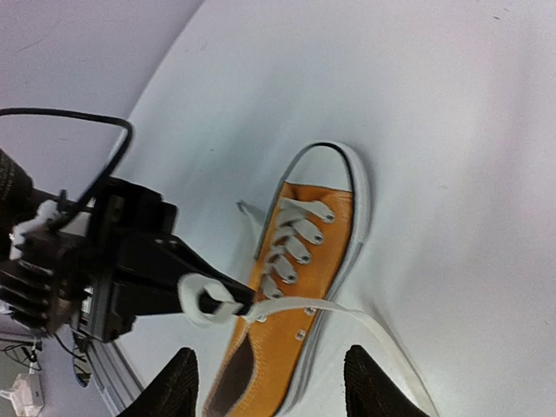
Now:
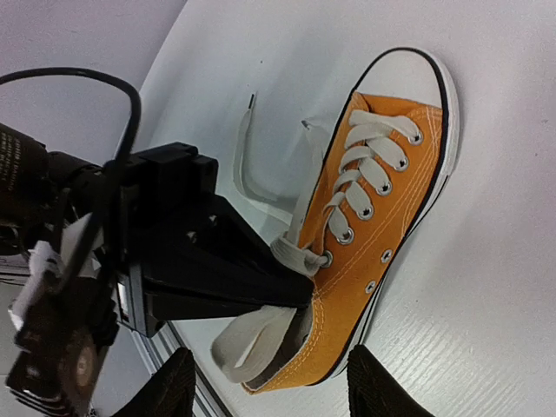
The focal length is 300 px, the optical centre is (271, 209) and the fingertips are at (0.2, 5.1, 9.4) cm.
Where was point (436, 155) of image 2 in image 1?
[347, 229]
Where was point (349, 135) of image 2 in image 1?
[278, 217]
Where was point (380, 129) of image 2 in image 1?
[301, 213]
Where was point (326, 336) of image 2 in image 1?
[269, 376]
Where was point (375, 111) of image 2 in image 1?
[298, 198]
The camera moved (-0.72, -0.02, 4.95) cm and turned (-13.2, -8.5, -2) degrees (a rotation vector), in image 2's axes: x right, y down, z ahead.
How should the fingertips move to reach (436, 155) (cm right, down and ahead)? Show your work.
In image 1: (347, 229)
Lens distortion: too large to triangulate
Depth ≈ 15.0 cm
Right of the camera ≈ 9.3 cm
Down from the camera ≈ -3.0 cm
From the fingertips = (right, down, depth) - fingertips = (9.3, -3.0, 15.0) - (0.2, 5.1, 9.4) = (9.1, -8.1, 5.6) cm
Would closing now pinch that exact spot? no
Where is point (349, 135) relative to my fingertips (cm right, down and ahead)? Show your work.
In image 1: (278, 217)
Lens distortion: too large to triangulate
Depth ≈ 17.7 cm
Right of the camera ≈ 4.8 cm
Down from the camera ≈ -4.6 cm
From the fingertips = (right, down, depth) - fingertips = (4.8, -4.6, 17.7) - (0.2, 5.1, 9.4) = (4.6, -9.7, 8.3) cm
Would closing now pinch that exact spot? no
